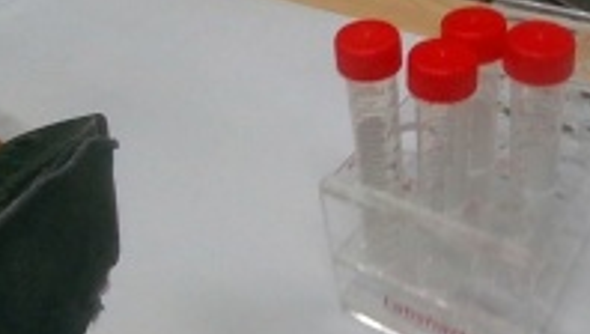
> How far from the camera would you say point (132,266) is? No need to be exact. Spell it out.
Thirty-two centimetres.
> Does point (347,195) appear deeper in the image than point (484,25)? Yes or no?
Yes.
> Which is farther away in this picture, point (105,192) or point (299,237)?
Point (299,237).
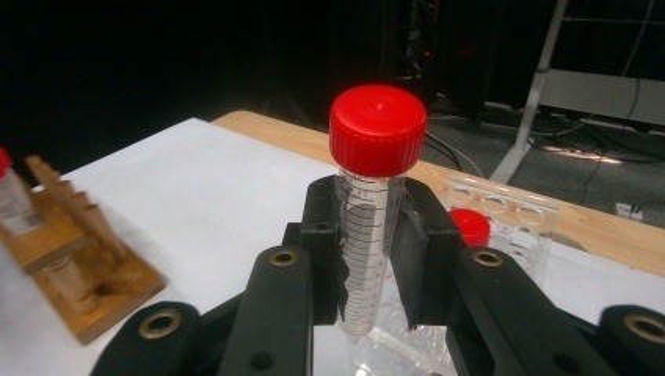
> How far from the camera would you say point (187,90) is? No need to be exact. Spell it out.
One hundred twenty-five centimetres.
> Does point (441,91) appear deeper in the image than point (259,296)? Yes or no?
Yes.
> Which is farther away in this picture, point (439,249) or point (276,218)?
Point (276,218).
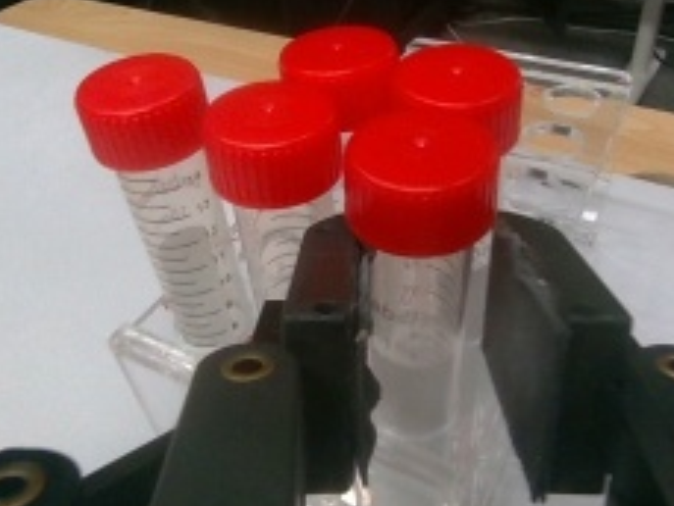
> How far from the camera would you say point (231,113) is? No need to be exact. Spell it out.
Ten centimetres.
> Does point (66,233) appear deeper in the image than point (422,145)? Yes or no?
Yes.
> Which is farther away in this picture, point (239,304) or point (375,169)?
Point (239,304).
